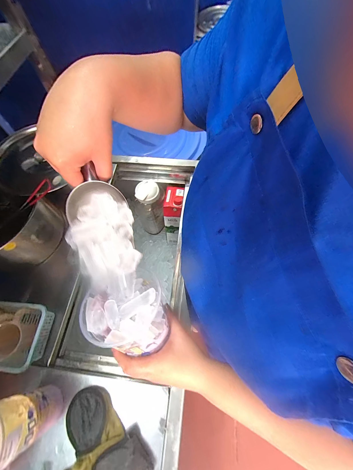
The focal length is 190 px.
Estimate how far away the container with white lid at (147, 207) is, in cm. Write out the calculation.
Edges: (149, 179), (149, 234)
Physical size: about 18.5 cm
Apparent size = 234 - 179 = 55 px
Distance from the camera = focal length * physical size / apparent size = 190 * 18.5 / 55 = 63.9 cm
